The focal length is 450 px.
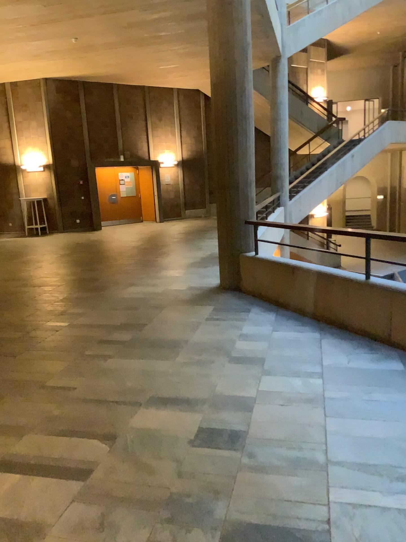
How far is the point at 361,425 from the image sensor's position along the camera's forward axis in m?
2.69

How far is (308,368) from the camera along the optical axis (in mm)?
3518

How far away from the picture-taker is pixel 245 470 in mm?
2342

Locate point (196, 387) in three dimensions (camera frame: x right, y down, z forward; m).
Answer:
(-0.04, 0.90, 3.30)

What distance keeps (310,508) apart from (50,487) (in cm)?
129

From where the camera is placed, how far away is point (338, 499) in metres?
2.08

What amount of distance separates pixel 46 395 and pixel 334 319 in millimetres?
2755

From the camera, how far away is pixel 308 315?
480 cm

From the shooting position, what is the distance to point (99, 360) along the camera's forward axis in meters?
3.89

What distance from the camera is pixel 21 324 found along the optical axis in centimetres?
495

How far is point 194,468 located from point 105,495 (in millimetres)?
472

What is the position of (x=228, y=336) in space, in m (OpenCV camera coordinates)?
(0.25, 0.69, 4.31)

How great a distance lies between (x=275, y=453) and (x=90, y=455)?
3.39 feet

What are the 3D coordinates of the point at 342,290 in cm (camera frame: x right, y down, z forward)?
(137, 24, 437)

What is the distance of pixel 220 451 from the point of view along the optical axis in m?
2.52

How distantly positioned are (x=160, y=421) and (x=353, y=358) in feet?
5.66

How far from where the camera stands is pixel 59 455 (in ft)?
8.40
